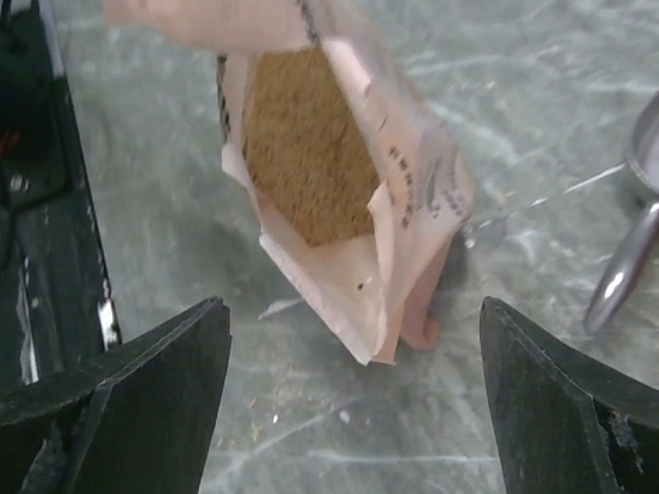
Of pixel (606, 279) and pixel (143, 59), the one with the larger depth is pixel (143, 59).
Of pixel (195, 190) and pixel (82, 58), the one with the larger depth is pixel (82, 58).
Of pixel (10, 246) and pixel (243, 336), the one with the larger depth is pixel (10, 246).
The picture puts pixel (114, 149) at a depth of 462 mm.
